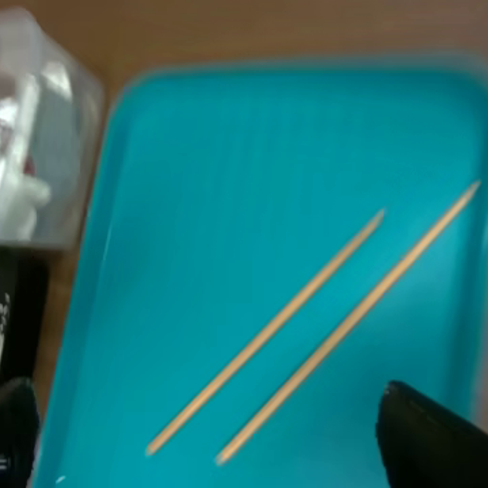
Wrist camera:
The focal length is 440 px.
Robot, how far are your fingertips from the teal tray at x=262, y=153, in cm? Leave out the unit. 26.2
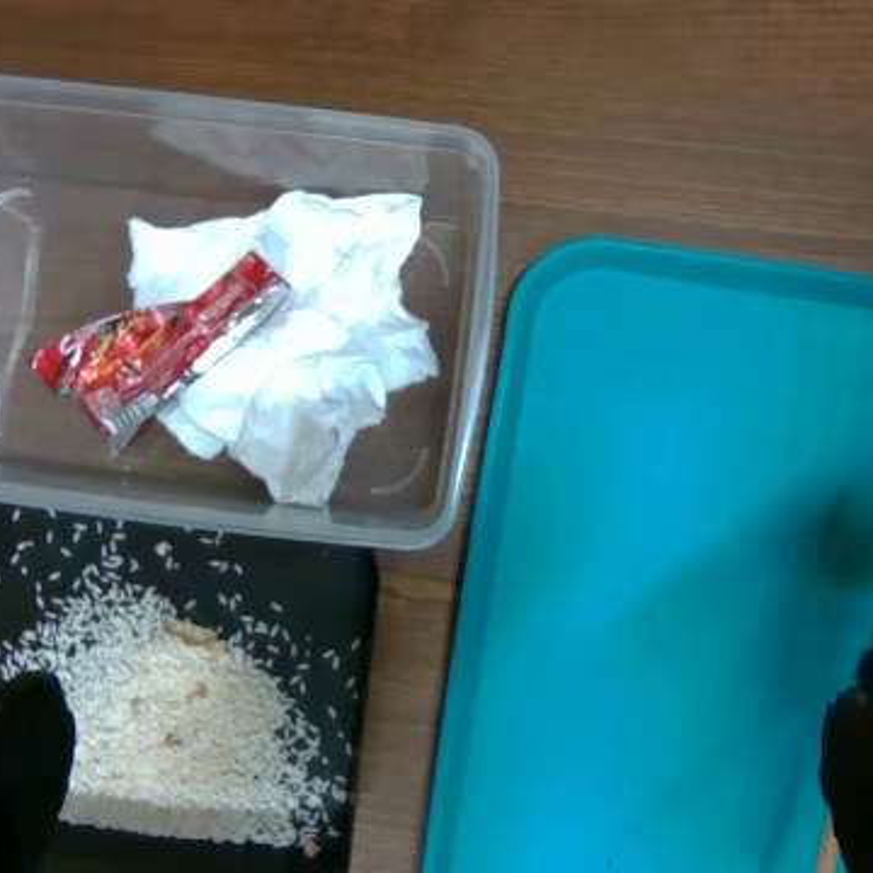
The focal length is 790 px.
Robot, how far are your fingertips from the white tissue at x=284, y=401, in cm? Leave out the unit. 33.3
